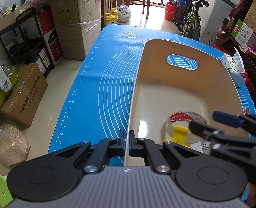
Query: How far from the blue mat at (101, 88) is the spot at (72, 68)?
A: 795 millimeters B: 2204 millimeters C: 1324 millimeters
Result: A
Query: Which is nearer to us in this shot, the spot at (46, 27) or the blue mat at (101, 88)?
A: the blue mat at (101, 88) B: the spot at (46, 27)
Result: A
Query: With the spot at (193, 80) as zero, what's the depth of the spot at (35, 59)?
A: 55 millimeters B: 203 millimeters C: 389 millimeters D: 105 millimeters
Result: C
Query: What's the distance from my viewpoint to the spot at (72, 68)?
A: 1455 millimeters B: 933 millimeters
Result: B
Query: How much distance separates the camera from the spot at (156, 67)?
A: 181 millimeters B: 276 millimeters C: 420 millimeters D: 640 millimeters
Result: B
Query: I'm trying to figure out how much farther back the spot at (186, 40) is than the spot at (138, 97). Any idea?
A: 187 millimeters B: 307 millimeters C: 503 millimeters
Result: A
